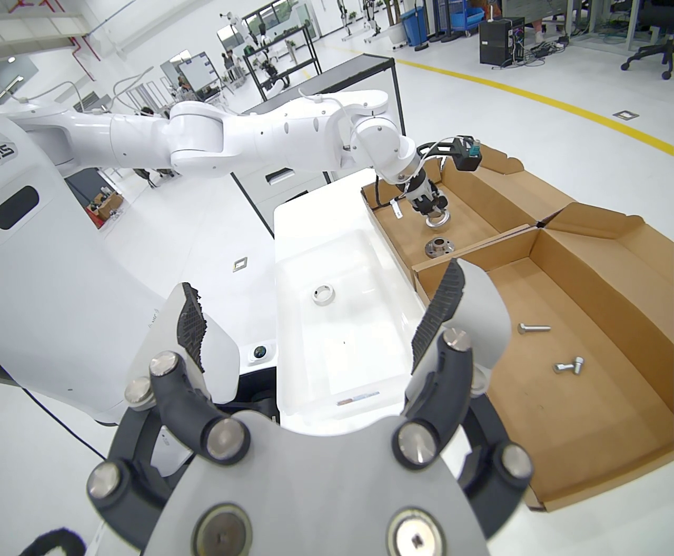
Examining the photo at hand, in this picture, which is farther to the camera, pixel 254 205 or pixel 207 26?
pixel 207 26

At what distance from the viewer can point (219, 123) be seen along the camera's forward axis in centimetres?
40.2

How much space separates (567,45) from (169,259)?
520.7 centimetres

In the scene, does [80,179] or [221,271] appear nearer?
[221,271]

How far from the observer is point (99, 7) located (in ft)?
14.02

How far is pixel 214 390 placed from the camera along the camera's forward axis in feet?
1.51

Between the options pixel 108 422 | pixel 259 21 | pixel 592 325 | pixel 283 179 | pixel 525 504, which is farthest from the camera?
pixel 259 21

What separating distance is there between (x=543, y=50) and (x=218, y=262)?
171.77 inches

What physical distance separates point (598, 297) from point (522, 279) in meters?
0.11

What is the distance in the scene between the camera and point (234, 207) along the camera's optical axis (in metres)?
2.83

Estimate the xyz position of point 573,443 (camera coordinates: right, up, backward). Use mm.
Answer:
(286, -201, -258)

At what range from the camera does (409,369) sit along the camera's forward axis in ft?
1.26

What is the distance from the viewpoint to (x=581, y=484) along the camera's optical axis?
0.758 feet

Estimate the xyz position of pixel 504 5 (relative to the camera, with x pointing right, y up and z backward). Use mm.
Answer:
(2166, 3158, -2663)

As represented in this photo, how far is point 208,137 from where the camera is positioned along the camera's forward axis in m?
0.39

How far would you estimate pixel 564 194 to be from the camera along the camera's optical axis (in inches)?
22.51

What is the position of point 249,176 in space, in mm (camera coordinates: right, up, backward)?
(-329, 396, -1088)

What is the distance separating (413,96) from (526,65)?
127.5 centimetres

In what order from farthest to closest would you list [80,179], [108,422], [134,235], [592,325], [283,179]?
[80,179] > [134,235] > [283,179] > [108,422] > [592,325]

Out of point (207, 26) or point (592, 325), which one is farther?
point (207, 26)

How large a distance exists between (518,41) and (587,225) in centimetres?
380.7

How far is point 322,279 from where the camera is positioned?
58.7cm

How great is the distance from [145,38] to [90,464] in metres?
6.98
